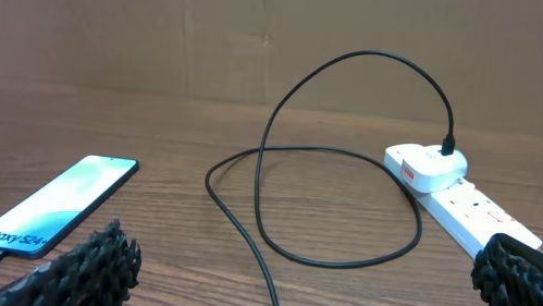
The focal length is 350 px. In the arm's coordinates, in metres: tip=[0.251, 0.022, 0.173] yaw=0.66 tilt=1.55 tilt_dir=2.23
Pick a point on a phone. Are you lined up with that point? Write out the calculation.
Phone: at (24, 234)
Where the gripper would land if lowered vertically: below the picture
Offset right in the picture ≈ -0.265 m
Offset up in the picture ≈ 0.179 m
Picture right, in the arm's axes = (cos(yaw), sin(yaw)) = (cos(0.66), sin(0.66)) = (0.790, 0.613)
Picture up, in the arm's axes = (-sin(yaw), cos(yaw)) = (-0.613, 0.790)
Move = offset right · picture right + offset up · picture up = -0.265 · (0.790, 0.613) + 0.179 · (-0.613, 0.790) = (-0.319, -0.021) m
Target = tip + move = (0.251, 0.022) + (-0.319, -0.021) = (-0.068, 0.001) m
Length of the move = √((-0.319)² + (-0.021)²) = 0.320 m
Lined up (within 0.02 m)? 0.320 ≥ 0.02, so no
